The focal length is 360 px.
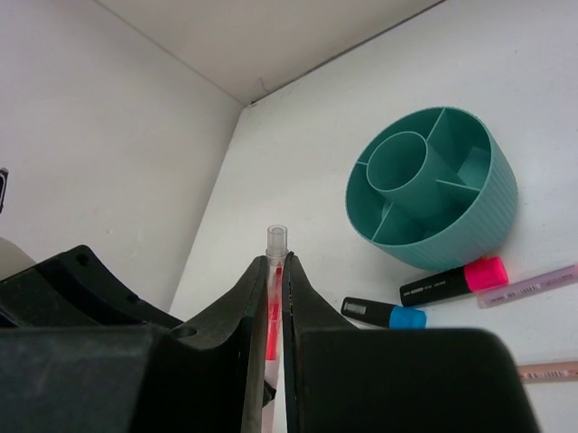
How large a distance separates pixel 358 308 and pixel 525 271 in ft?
0.558

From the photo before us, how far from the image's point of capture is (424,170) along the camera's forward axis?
0.968 feet

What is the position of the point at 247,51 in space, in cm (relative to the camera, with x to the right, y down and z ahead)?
(-9.8, -37.6, 79.8)

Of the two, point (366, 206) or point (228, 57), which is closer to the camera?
point (366, 206)

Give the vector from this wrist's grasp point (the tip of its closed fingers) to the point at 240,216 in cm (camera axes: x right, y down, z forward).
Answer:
(-9.5, -2.5, 56.8)

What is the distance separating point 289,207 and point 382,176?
28.5 cm

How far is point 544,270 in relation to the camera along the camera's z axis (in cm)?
30.5

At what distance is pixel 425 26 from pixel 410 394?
64.4cm

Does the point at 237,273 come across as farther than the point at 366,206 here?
Yes

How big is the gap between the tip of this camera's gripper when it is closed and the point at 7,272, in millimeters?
129

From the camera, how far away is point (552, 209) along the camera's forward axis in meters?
0.319

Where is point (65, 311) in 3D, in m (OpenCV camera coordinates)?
(-0.097, 0.040, 0.151)

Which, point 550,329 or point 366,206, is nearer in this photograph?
point 550,329

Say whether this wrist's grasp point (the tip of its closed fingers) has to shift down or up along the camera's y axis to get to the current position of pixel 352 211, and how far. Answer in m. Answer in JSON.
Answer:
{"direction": "up", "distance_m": 0.027}

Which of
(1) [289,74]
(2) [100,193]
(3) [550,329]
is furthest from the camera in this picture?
(1) [289,74]

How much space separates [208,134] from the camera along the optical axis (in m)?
0.912

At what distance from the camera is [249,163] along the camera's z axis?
787 mm

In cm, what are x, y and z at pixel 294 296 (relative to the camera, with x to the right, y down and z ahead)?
(0.1, 2.1, 9.8)

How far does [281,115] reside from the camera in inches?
30.48

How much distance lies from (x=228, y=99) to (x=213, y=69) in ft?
0.312

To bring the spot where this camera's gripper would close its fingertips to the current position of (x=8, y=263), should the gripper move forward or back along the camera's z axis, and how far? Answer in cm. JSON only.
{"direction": "forward", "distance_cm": 2.0}

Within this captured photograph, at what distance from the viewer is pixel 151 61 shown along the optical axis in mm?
837

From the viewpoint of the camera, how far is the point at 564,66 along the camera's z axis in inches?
14.45

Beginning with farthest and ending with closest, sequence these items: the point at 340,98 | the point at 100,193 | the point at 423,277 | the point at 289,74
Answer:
the point at 289,74, the point at 100,193, the point at 340,98, the point at 423,277

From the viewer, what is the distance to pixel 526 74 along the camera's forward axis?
395mm

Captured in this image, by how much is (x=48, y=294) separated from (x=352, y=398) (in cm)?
16.5

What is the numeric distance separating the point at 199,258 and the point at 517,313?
610 millimetres
